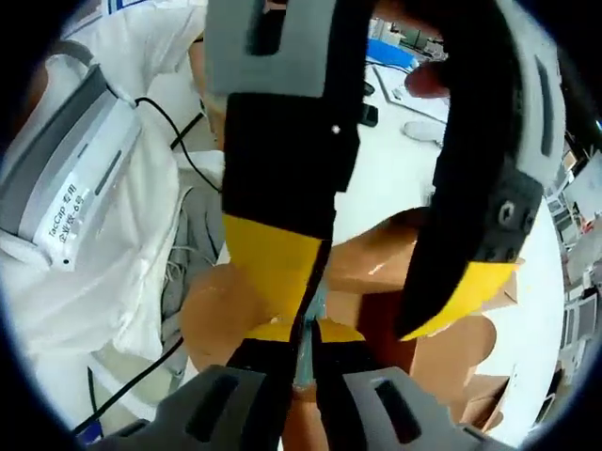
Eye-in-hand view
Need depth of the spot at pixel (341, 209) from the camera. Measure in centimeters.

~25.3 centimeters

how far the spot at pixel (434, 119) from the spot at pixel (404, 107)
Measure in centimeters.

~9.1 centimeters

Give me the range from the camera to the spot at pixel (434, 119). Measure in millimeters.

~392 millimeters

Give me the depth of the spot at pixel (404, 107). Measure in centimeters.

~39.8 centimeters

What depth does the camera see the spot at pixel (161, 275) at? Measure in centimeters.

~25.6 centimeters

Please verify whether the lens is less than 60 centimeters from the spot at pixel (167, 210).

yes

